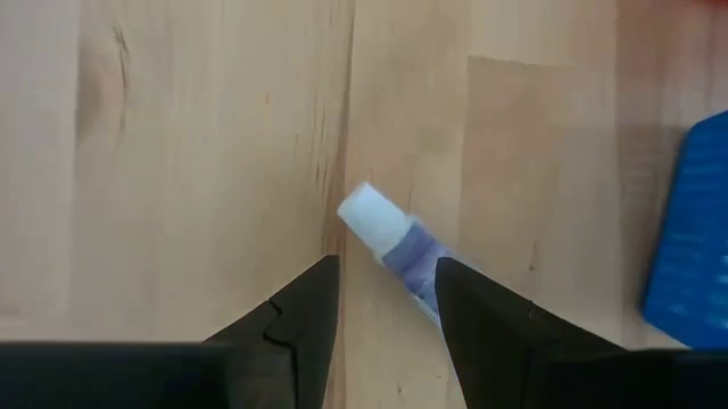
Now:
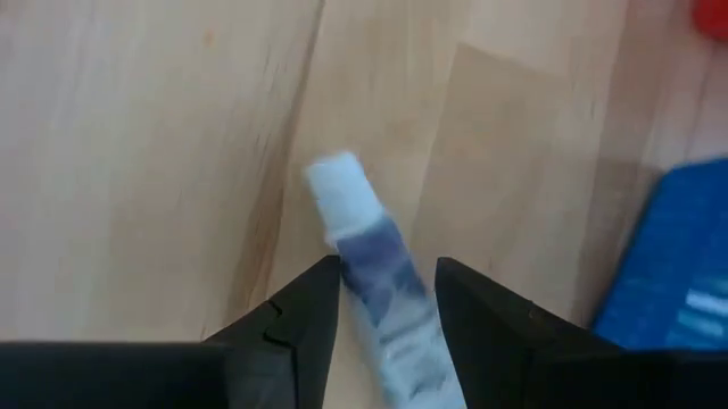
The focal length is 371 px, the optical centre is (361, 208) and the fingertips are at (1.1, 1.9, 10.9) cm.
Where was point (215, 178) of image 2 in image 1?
[289, 205]
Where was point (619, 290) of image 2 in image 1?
[667, 247]
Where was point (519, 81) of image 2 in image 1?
[527, 78]
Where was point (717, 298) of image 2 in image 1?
out of view
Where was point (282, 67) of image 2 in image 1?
[327, 106]
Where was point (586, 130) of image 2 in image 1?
[599, 107]
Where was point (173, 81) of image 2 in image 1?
[245, 137]
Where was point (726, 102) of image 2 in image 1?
out of view
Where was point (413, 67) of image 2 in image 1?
[433, 84]
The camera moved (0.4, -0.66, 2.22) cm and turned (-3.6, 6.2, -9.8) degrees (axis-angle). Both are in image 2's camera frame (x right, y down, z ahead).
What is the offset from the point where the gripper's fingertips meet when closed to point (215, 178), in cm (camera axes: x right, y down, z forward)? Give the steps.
Match in image 1: (289, 205)
Lens distortion: small
With the camera's turn undone = (289, 205) rotated by (3.6, -6.2, 9.8) degrees = (250, 165)
Disparity in x = 250 - 215 = 35 px
Pixels from centre = 250 - 361 = -111 px
Depth = (focal length × move right - pixels from centre × move ahead) / disparity = (371 × 0.4 - (-111) × 2.22) / 35 = (148.4 - (-246.42)) / 35 = 394.82 / 35 = 11.3 cm
Right of the camera = (x - centre x) × depth / focal length = (215 - 361) × 11.3 / 371 = -4.4 cm
Down from the camera = (y - centre y) × depth / focal length = (178 - 208) × 11.3 / 371 = -0.9 cm
Offset = (right, down, depth) - fingertips = (-4.4, -0.9, 11.3) - (1.1, 1.9, 10.9) = (-5.5, -2.8, 0.4) cm
Between the fingers? no
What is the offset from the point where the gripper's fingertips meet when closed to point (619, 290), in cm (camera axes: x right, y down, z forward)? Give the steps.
Match in image 1: (667, 247)
Lens distortion: small
With the camera's turn undone = (667, 247) rotated by (3.6, -6.2, 9.8) degrees = (595, 265)
Disparity in y = 265 - 290 = -25 px
Pixels from centre = 265 - 208 = 57 px
Depth = (focal length × move down - pixels from centre × move ahead) / disparity = (371 × (-0.66) - 57 × 2.22) / (-25) = (-244.86 - 126.54) / (-25) = -371.4 / (-25) = 14.9 cm
Right of the camera = (x - centre x) × depth / focal length = (619 - 361) × 14.9 / 371 = 10.4 cm
Down from the camera = (y - centre y) × depth / focal length = (290 - 208) × 14.9 / 371 = 3.3 cm
Offset = (right, down, depth) - fingertips = (10.4, 3.3, 14.9) - (1.1, 1.9, 10.9) = (9.3, 1.4, 4.0) cm
Between the fingers? no
